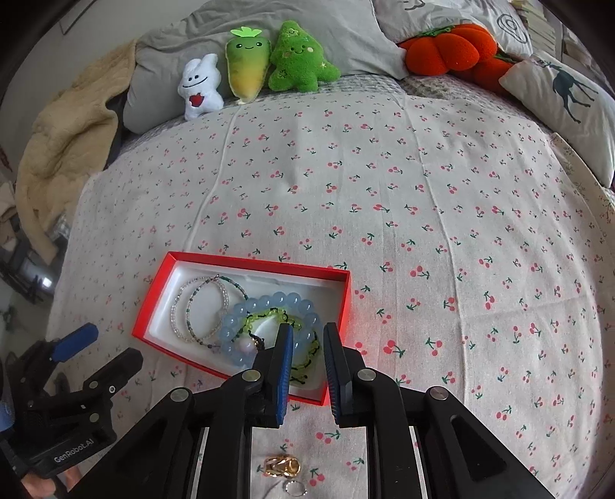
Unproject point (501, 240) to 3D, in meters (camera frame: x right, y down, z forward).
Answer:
(0.216, -0.033, 0.200)

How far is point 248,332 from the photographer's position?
16.6 centimetres

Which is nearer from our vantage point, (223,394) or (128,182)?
(223,394)

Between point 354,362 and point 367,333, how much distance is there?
0.108m

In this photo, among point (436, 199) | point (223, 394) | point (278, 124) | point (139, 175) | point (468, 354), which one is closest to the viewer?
point (223, 394)

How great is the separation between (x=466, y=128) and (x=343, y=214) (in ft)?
0.902

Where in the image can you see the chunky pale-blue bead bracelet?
[269,307]

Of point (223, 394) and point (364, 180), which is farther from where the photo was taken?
point (364, 180)

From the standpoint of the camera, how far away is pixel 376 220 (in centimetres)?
23.3

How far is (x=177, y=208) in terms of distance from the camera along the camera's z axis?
0.300m

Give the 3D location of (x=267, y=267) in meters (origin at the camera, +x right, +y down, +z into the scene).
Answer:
(-0.032, -0.002, 0.182)

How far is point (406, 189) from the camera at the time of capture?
25.6 centimetres

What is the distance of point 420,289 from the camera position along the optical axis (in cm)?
19.7

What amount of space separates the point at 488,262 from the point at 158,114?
860 millimetres

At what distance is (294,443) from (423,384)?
11.3 cm

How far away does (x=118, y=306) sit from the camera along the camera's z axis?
0.241 m

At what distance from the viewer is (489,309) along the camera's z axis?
17.2cm

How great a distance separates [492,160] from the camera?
240 millimetres

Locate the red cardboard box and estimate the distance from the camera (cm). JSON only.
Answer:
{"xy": [246, 263], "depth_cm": 18.5}
